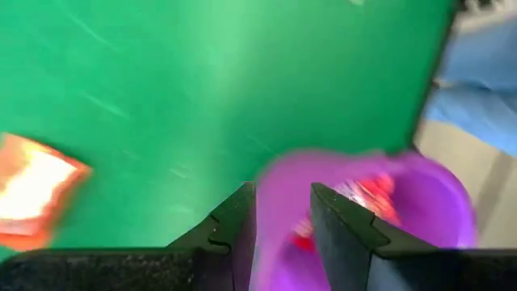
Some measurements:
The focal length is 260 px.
the orange-edged candy packet located at 40,174 forward separation from the gripper tips along the tool axis = 3.4 inches
the orange-edged candy packet located at 40,174 left-right relation to gripper = Left
